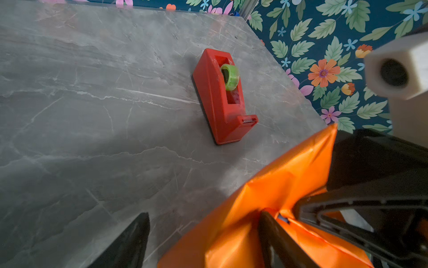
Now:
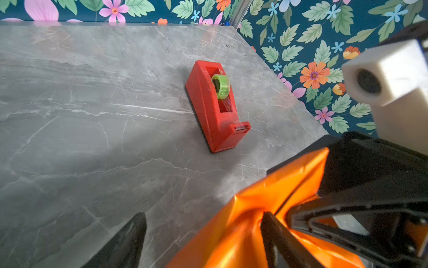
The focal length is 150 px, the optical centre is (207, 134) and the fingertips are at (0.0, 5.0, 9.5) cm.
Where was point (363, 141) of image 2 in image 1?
[377, 138]
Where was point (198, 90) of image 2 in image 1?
[206, 79]
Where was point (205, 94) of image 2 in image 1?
[213, 84]
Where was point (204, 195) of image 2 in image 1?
[207, 186]
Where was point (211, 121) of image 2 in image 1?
[218, 112]
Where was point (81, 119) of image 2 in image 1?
[85, 101]
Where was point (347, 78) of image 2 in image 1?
[369, 70]
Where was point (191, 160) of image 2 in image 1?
[196, 150]
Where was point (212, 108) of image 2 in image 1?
[220, 99]
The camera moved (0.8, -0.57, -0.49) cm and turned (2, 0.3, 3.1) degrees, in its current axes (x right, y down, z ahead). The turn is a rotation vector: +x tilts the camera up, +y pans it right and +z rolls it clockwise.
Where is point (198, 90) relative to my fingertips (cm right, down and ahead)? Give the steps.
Match in image 1: (206, 79)
Lens distortion: small
Without the rotation = (206, 79) rotated by (-2, -0.3, -3.1) degrees = (202, 85)
Parallax in y = 85 − 90 = -5 px, too small to triangulate
Estimated depth ≈ 28.0 cm
Right of the camera ≈ -1.6 cm
Down from the camera ≈ -7.7 cm
From the fingertips = (right, down, depth) − fingertips = (-1.6, -7.7, 28.0) − (0.0, 5.0, 9.5) = (-1.6, -12.7, 18.5) cm
Between the fingers? no
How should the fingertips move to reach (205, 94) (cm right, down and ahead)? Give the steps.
Match in image 1: (213, 84)
Lens distortion: small
Without the rotation = (213, 84) rotated by (-2, -0.3, -3.1) degrees = (210, 90)
Parallax in x = 210 − 205 = 5 px, too small to triangulate
Estimated depth ≈ 26.6 cm
Right of the camera ≈ -0.2 cm
Down from the camera ≈ -6.6 cm
From the fingertips = (right, down, depth) − fingertips = (-0.2, -6.6, 26.6) − (0.0, 5.0, 9.5) = (-0.2, -11.6, 17.1) cm
Between the fingers? no
